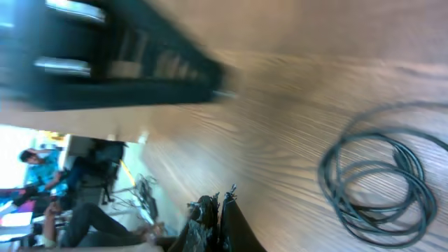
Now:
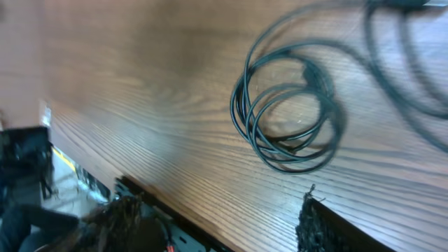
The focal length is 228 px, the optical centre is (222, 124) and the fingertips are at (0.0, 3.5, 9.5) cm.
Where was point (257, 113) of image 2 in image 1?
[344, 180]
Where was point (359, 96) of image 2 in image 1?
out of view
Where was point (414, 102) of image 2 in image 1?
out of view
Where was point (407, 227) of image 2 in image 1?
out of view
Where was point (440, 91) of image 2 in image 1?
out of view
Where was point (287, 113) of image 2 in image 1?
[371, 186]
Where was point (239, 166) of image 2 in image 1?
[315, 224]
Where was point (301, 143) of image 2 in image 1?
[384, 217]
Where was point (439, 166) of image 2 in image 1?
out of view
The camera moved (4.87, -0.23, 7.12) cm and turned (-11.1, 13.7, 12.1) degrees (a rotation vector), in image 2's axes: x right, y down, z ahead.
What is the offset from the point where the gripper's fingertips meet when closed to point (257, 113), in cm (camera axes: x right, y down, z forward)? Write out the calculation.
Same point in image 1: (344, 180)
Lens distortion: small, but there's too little parallax to triangulate reliably
Depth by eye ~ 27.6 cm
Right of the camera = (x - centre x) * depth / focal length = (257 - 222) * 27.6 / 228 = 4.2 cm
Down from the camera = (y - centre y) * depth / focal length = (113 - 124) * 27.6 / 228 = -1.3 cm
From the fingertips = (right, down, depth) - fingertips = (4.2, -1.3, 27.6) - (0.0, 3.5, 9.5) = (4.2, -4.8, 18.1) cm
Is that point where the fingertips would close? no
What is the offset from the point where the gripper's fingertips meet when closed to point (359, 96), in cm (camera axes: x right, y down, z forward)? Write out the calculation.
Same point in image 1: out of view, so can't triangulate
Depth by eye ~ 21.2 cm
Right of the camera ~ 12.9 cm
Down from the camera ~ -2.6 cm
From the fingertips = (right, down, depth) - fingertips = (12.9, -2.6, 21.2) - (0.0, 3.5, 9.5) = (12.9, -6.1, 11.7) cm
Is that point where the fingertips would close? no
